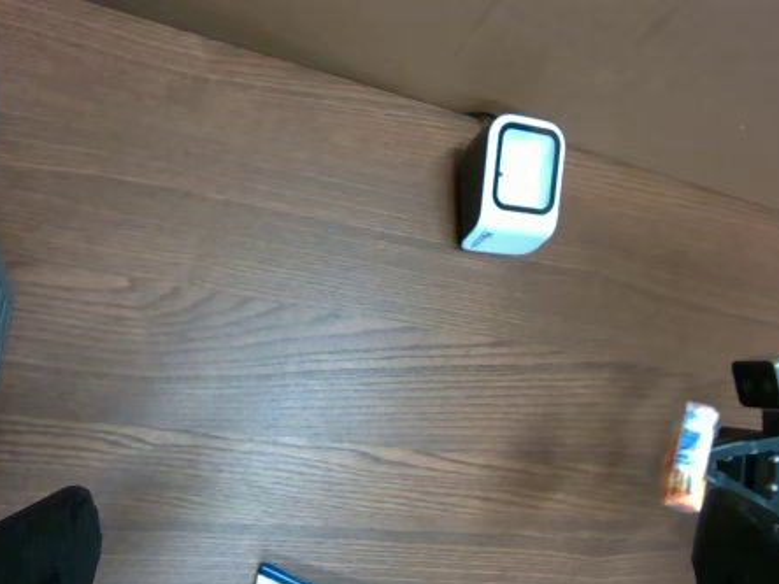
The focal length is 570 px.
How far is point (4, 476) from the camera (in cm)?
41.9
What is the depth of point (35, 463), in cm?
42.7
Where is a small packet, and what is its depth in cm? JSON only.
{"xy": [686, 470], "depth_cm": 41.8}
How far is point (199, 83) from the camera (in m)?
0.54
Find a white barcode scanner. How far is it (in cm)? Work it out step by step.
Pixel: (511, 169)
Edges: (511, 114), (511, 253)
Size in pixels = 253 - 114 = 139 px
True size: about 13.8 cm
Depth = focal length * true size / size in pixels = 570 * 13.8 / 139 = 56.6 cm
